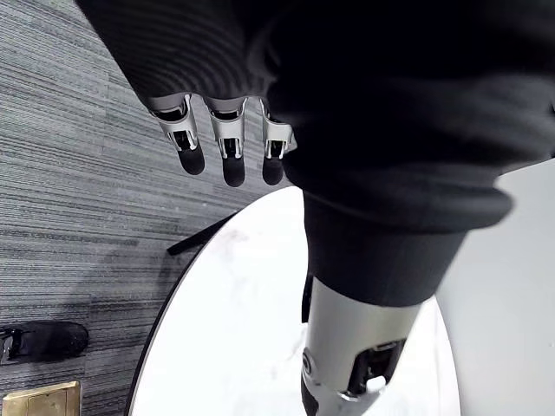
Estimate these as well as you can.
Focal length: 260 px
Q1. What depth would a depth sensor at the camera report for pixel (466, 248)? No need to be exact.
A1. 0.72 meters.

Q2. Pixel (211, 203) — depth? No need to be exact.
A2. 0.77 meters.

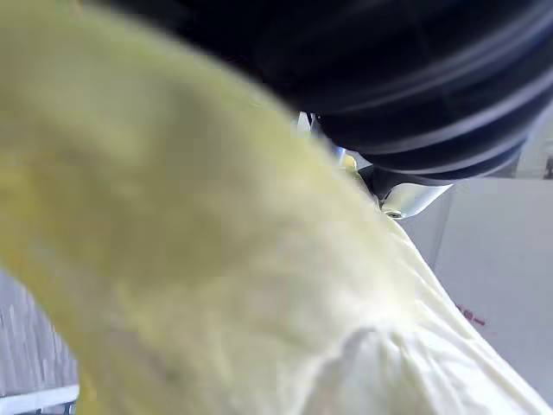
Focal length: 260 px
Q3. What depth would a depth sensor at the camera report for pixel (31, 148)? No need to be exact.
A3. 0.08 meters.

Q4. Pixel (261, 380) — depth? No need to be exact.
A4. 0.06 meters.

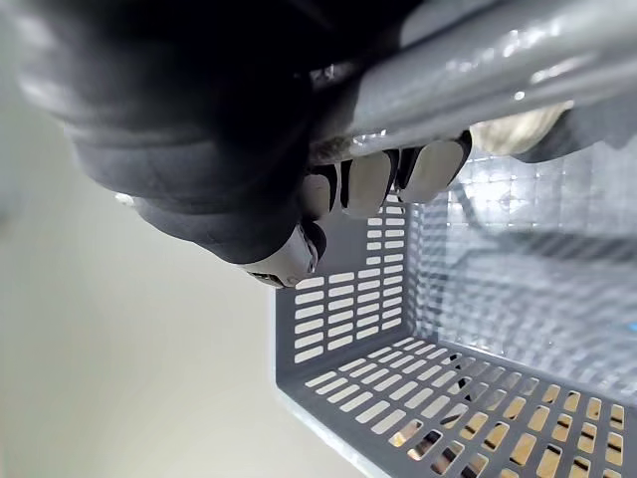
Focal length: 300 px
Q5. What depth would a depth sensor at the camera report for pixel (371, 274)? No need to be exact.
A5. 0.32 meters.

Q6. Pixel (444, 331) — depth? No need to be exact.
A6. 0.30 meters.

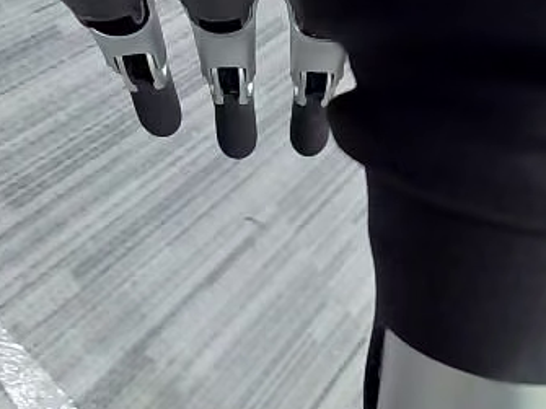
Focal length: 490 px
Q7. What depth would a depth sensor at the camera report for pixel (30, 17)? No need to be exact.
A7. 0.66 meters.

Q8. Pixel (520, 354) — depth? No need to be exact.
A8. 0.06 meters.

